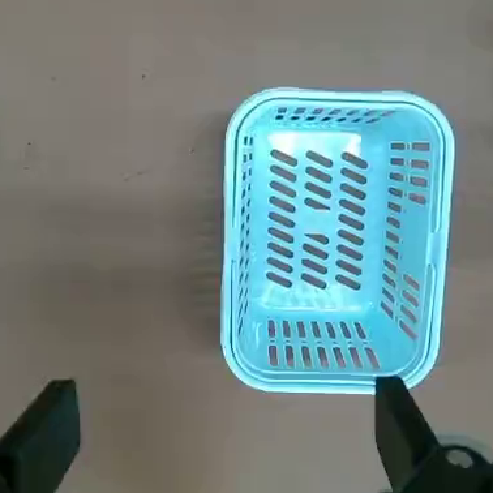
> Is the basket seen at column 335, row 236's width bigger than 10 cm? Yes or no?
yes
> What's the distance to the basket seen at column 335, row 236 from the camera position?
roughly 59.8 cm
